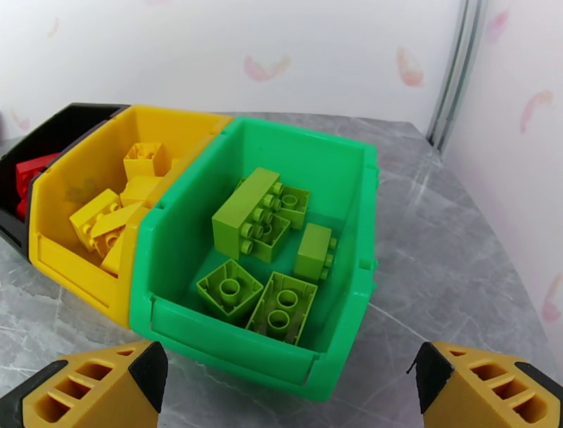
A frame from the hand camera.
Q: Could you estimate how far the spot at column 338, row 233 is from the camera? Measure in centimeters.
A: Close to 25 cm.
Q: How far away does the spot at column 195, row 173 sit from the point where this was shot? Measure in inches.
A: Depth: 7 in.
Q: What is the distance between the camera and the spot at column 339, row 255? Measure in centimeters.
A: 20 cm.
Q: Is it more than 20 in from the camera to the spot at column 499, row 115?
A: no
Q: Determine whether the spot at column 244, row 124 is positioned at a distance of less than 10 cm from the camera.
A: no
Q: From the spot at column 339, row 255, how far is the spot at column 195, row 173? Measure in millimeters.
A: Straight line: 106 mm.
